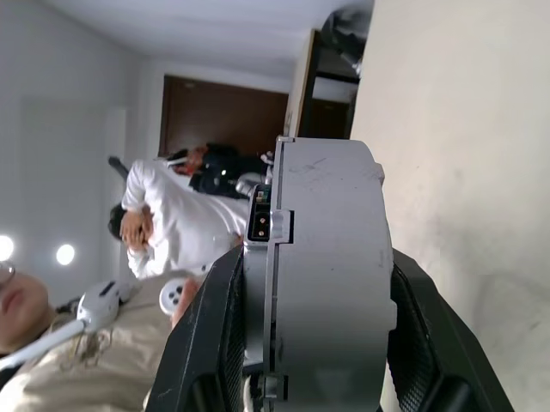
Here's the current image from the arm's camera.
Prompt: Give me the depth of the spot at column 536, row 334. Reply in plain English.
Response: About 18.8 centimetres.

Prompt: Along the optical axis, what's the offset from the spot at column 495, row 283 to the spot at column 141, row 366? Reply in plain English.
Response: That's about 38.0 centimetres.

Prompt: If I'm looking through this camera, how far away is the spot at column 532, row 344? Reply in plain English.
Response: Roughly 19.0 centimetres from the viewpoint.

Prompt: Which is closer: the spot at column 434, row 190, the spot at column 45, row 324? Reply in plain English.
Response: Going with the spot at column 434, row 190.

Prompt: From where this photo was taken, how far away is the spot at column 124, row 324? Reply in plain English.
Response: The depth is 66.7 centimetres.

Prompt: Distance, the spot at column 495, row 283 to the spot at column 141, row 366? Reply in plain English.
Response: The distance is about 58.7 centimetres.

